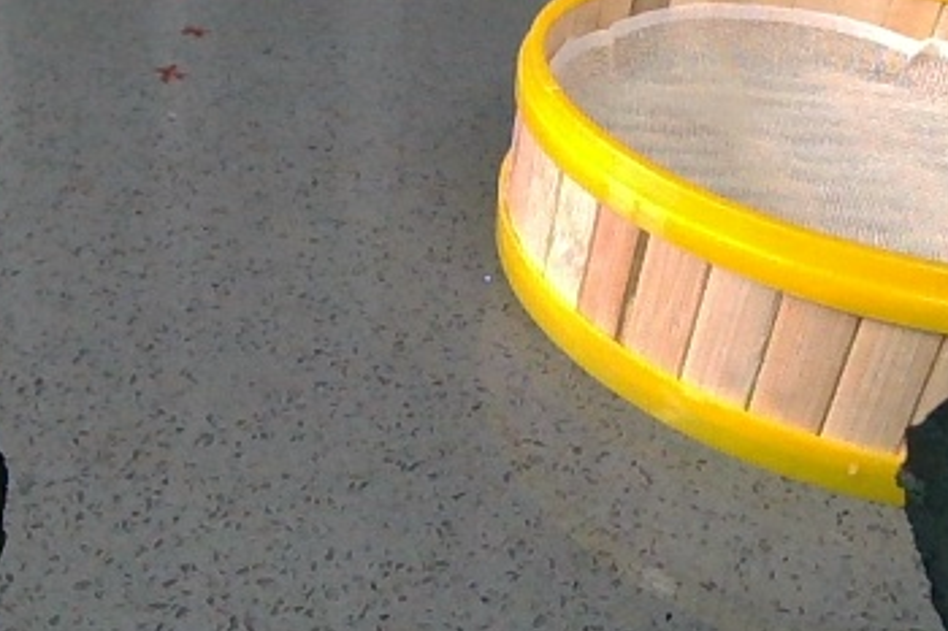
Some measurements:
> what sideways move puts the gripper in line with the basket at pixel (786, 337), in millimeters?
Something like 94 mm to the right.
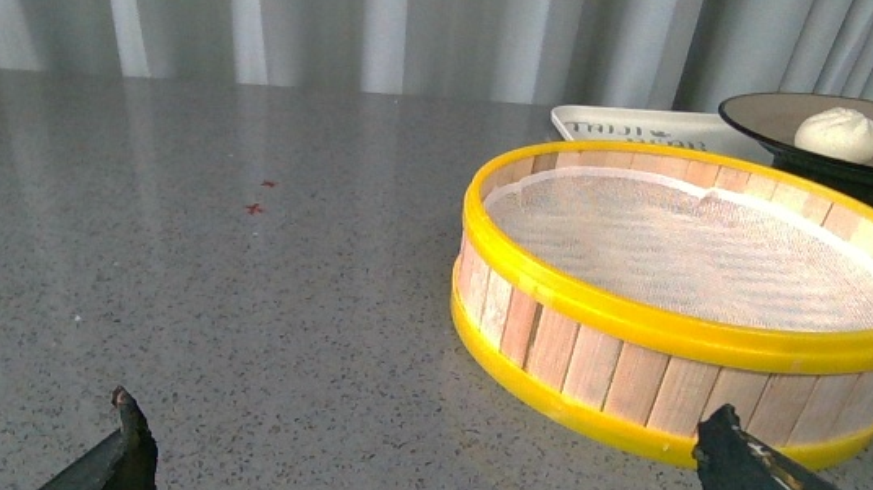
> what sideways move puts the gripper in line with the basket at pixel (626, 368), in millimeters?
Something like 94 mm to the right.
